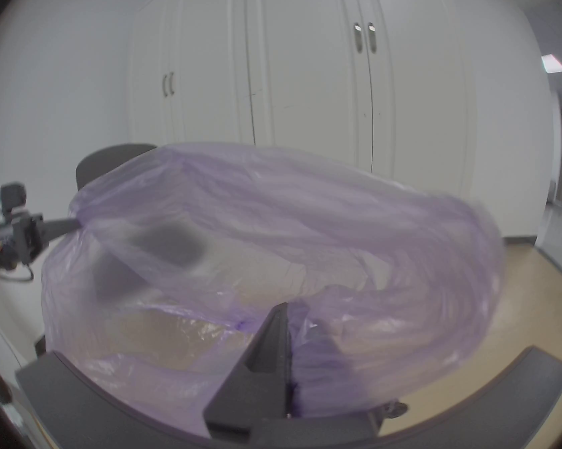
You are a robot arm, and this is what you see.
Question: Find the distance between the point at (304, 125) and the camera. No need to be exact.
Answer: 20 in.

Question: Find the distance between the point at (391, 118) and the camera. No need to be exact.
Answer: 17 in.

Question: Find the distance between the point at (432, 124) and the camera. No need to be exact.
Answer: 15 in.

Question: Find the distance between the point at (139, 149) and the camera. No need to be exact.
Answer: 22 in.

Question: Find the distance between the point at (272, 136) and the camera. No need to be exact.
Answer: 22 in.

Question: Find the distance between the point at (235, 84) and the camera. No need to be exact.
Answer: 20 in.

